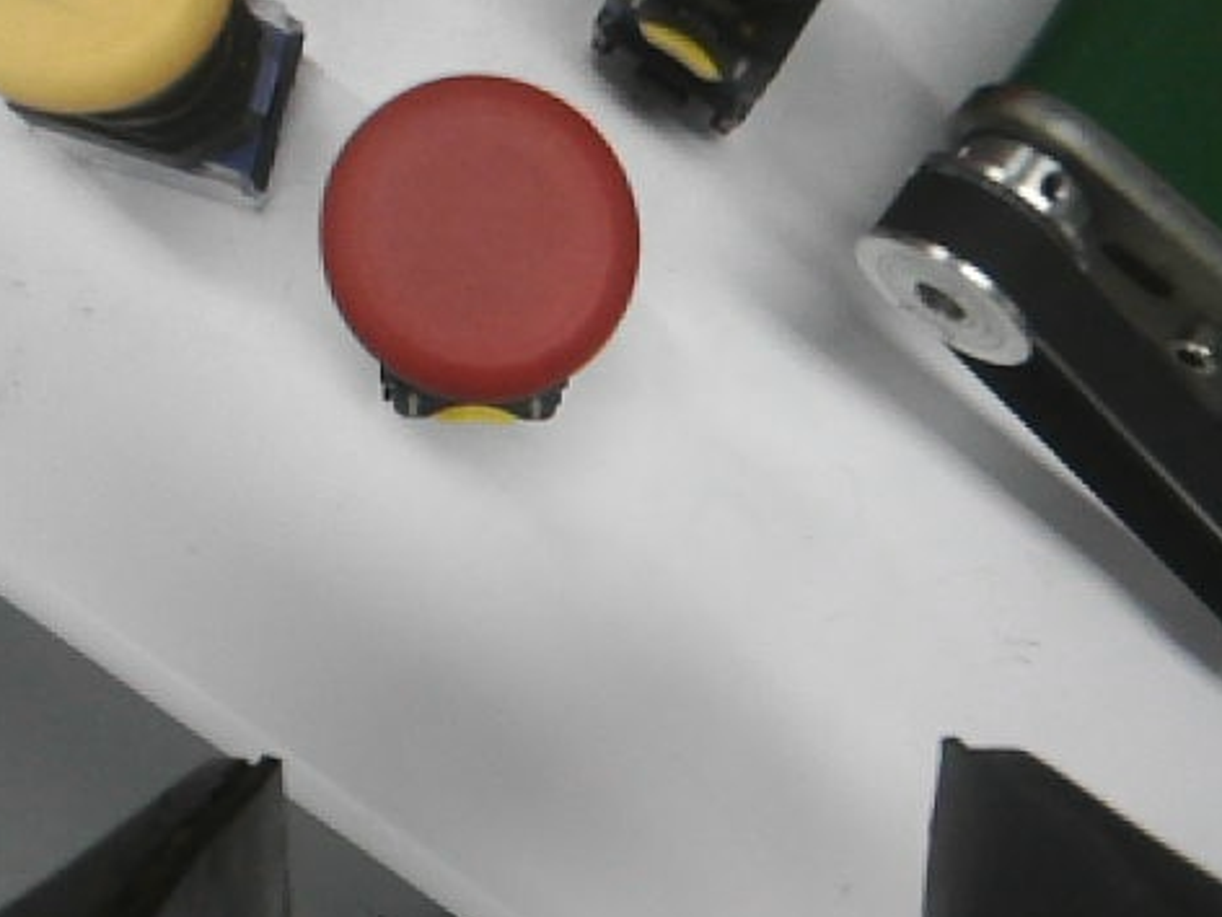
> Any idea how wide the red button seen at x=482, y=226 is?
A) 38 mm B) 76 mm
A)
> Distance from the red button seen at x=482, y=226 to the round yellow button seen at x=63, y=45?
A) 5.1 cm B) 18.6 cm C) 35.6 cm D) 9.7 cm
A)
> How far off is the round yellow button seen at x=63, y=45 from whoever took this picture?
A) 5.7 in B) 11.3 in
A)
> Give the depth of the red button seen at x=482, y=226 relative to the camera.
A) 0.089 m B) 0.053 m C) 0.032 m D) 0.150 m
D)
